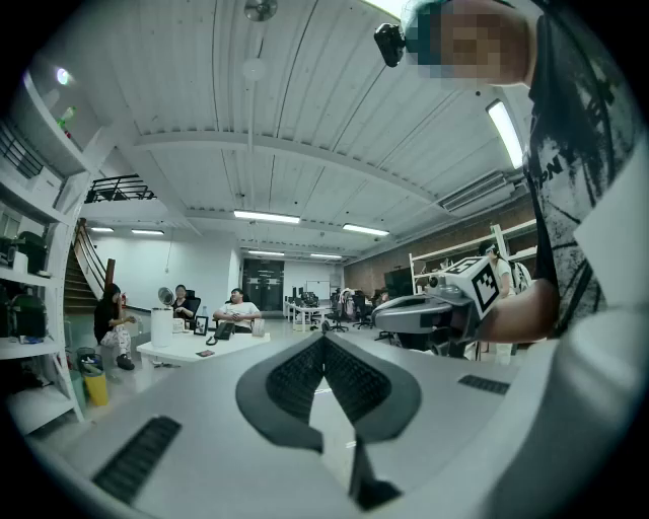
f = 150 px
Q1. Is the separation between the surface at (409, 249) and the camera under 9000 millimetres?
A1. Yes.

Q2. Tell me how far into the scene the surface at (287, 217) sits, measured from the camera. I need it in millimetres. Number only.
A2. 2687

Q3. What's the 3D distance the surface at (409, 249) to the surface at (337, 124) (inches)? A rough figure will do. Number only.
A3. 153

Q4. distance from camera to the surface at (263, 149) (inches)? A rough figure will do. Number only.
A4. 59

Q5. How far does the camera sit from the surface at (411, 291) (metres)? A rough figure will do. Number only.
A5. 3.58

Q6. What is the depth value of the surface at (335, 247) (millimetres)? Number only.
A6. 5490

